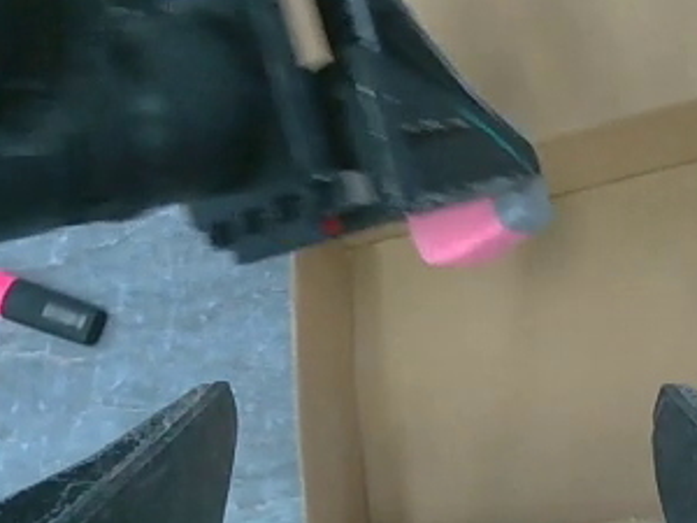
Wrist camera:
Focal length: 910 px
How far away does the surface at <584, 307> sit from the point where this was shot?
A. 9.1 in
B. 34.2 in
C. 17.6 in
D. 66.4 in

C

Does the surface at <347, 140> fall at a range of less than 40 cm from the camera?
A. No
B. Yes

B

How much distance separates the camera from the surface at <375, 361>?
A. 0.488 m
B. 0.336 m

A

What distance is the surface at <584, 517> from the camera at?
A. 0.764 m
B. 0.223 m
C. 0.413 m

C

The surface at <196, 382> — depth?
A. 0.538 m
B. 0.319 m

A

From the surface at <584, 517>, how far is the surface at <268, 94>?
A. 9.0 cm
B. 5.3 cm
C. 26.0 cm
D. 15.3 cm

C

